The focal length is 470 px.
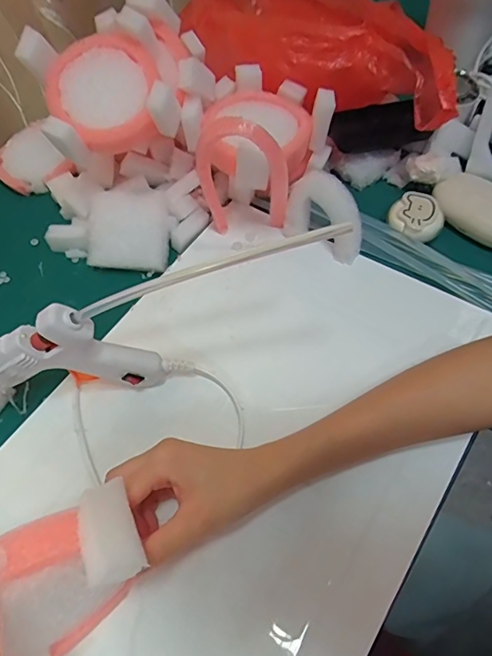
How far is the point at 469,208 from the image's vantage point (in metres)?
0.446

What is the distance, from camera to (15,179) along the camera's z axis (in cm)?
53.3

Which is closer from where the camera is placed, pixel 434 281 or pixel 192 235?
pixel 434 281

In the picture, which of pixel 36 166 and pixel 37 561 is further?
pixel 36 166

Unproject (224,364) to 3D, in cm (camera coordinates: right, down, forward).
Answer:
(-1.8, 3.1, 39.8)

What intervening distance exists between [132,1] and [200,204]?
0.593 ft

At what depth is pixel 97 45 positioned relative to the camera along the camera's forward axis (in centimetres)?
42.0

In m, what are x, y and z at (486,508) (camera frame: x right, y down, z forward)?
(0.510, 0.385, 1.007)

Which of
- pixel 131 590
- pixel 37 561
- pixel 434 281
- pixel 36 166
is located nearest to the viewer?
pixel 37 561

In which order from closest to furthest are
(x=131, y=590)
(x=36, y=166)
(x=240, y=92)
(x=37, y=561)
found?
(x=37, y=561)
(x=131, y=590)
(x=240, y=92)
(x=36, y=166)

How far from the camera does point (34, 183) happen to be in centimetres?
53.0

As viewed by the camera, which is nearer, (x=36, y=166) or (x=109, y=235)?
(x=109, y=235)

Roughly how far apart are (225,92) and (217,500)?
39.1 centimetres

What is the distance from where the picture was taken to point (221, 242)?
47.1 centimetres

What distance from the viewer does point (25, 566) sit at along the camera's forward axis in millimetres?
235

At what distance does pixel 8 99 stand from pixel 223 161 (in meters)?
0.430

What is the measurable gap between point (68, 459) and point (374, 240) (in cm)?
32.9

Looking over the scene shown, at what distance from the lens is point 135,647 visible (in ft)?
0.984

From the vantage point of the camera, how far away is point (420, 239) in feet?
1.426

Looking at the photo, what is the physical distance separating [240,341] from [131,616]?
0.707ft

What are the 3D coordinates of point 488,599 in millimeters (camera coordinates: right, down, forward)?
(217, 243, 423)

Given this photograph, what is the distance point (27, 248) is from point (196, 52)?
0.267 meters

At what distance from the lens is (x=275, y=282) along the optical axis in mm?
436
